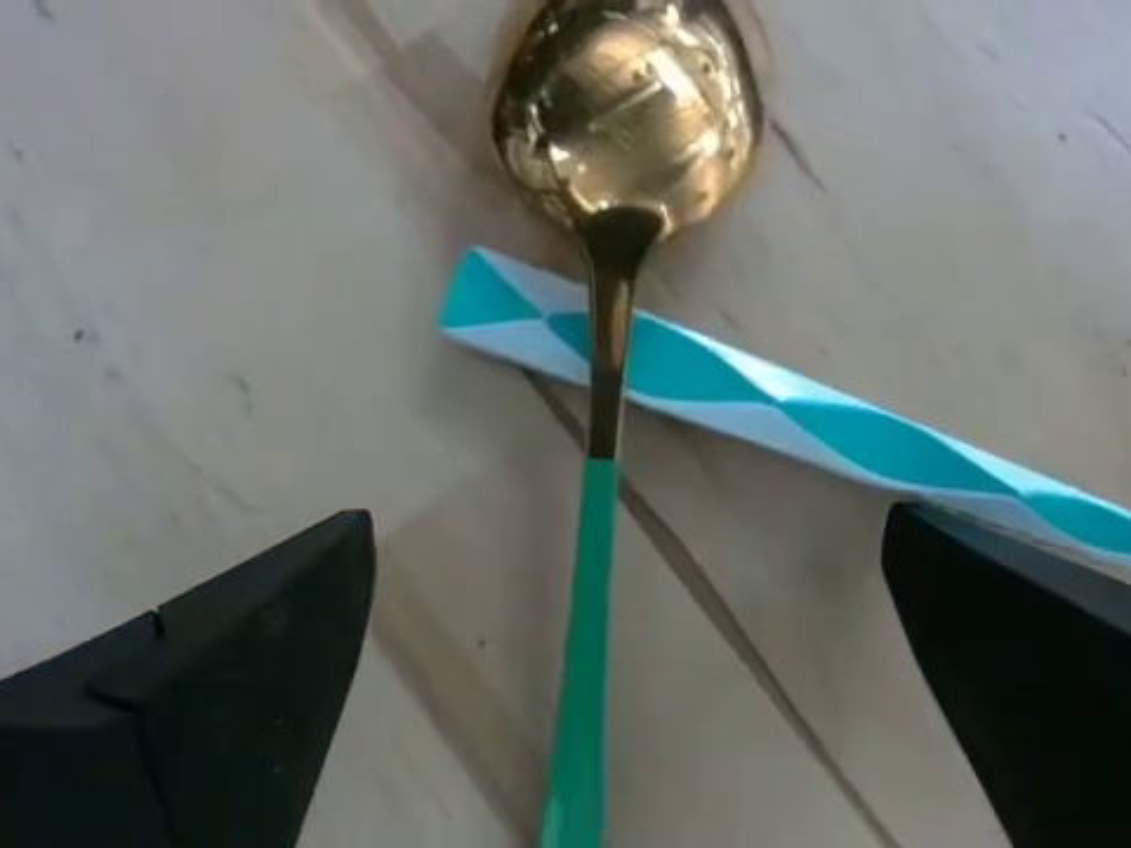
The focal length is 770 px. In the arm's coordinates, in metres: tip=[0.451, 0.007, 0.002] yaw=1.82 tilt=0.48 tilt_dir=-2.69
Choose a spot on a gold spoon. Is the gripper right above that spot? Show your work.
Gold spoon: at (627, 102)
Going straight down, the gripper lands at: (650, 549)
Error right in the image ~ -0.002 m
Error up in the image ~ 0.062 m
Image right, in the arm's axes = (cos(yaw), sin(yaw)) = (cos(1.82), sin(1.82)) = (-0.247, 0.969)
Image up, in the arm's axes = (-sin(yaw), cos(yaw)) = (-0.969, -0.247)
Move = error right * image right + error up * image up = -0.002 * (-0.247, 0.969) + 0.062 * (-0.969, -0.247) = (-0.060, -0.017) m
Target = tip + move = (0.451, 0.007) + (-0.060, -0.017) = (0.391, -0.010) m
Distance to move = sqrt((-0.060)**2 + (-0.017)**2) = 0.062 m
Lined up (within 0.02 m)? 0.062 >= 0.02, so no
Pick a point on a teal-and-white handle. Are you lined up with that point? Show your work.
Teal-and-white handle: at (863, 444)
Going straight down, the gripper lands at: (650, 549)
Error right in the image ~ 0.030 m
Error up in the image ~ 0.015 m
Image right, in the arm's axes = (cos(yaw), sin(yaw)) = (cos(1.82), sin(1.82)) = (-0.247, 0.969)
Image up, in the arm's axes = (-sin(yaw), cos(yaw)) = (-0.969, -0.247)
Move = error right * image right + error up * image up = 0.030 * (-0.247, 0.969) + 0.015 * (-0.969, -0.247) = (-0.022, 0.025) m
Target = tip + move = (0.451, 0.007) + (-0.022, 0.025) = (0.429, 0.032) m
Distance to move = sqrt((-0.022)**2 + 0.025**2) = 0.033 m
Lined up (within 0.02 m)? 0.033 >= 0.02, so no
